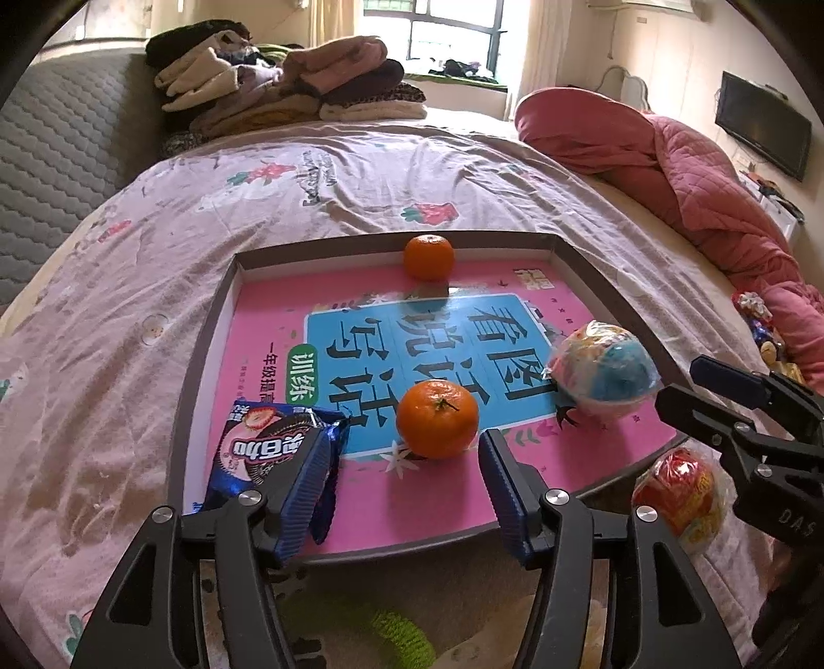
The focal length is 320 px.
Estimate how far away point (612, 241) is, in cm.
35.3
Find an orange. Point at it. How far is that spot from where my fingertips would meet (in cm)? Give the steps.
Where the fingertips would meet: at (406, 435), depth ≈ 13.1 cm
Orange: at (436, 420), depth ≈ 13.5 cm
Forward = object depth - fingertip depth = 13.5 - 13.1 = 0.4 cm
Right of the fingertips ≈ 1.3 cm
Down from the fingertips ≈ -0.6 cm
Total distance = sqrt(forward^2 + right^2 + down^2) = sqrt(0.4^2 + 1.3^2 + (-0.6)^2) = 1.5 cm
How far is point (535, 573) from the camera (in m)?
0.112
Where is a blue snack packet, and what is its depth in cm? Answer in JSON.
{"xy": [268, 448], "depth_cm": 12.3}
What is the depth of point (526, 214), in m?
0.370
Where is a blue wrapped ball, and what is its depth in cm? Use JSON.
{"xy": [603, 368], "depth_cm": 13.8}
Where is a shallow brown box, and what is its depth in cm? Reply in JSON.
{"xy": [206, 340], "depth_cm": 16.9}
